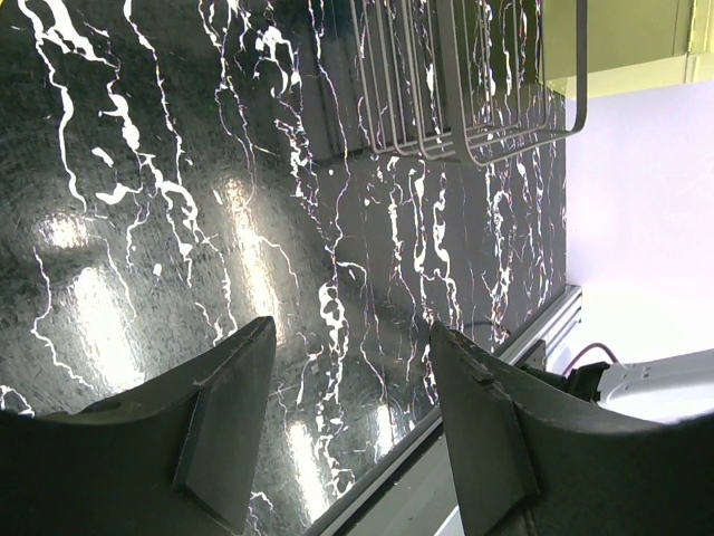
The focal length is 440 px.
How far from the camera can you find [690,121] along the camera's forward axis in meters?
0.668

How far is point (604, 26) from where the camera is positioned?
1.821 feet

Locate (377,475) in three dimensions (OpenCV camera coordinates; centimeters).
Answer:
(1.9, 20.7, 44.2)

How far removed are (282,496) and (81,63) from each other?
32.5 cm

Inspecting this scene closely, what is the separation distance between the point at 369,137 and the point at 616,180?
23.17 inches

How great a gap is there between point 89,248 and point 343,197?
0.630 feet

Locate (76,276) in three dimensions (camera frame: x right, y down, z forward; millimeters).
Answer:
(-148, 2, 227)

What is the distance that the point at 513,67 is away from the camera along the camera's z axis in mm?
560

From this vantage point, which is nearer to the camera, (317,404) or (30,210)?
(30,210)

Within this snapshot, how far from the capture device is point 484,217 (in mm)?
545

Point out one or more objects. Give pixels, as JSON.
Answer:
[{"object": "rack", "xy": [469, 89]}]

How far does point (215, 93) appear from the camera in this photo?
271mm

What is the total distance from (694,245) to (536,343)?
1.041 feet

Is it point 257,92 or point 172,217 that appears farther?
point 257,92

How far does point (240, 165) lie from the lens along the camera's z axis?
290 millimetres

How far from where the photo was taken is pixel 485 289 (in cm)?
56.9

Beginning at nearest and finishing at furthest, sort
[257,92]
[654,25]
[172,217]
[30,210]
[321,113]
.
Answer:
[30,210], [172,217], [257,92], [321,113], [654,25]

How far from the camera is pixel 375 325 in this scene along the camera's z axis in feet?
1.347
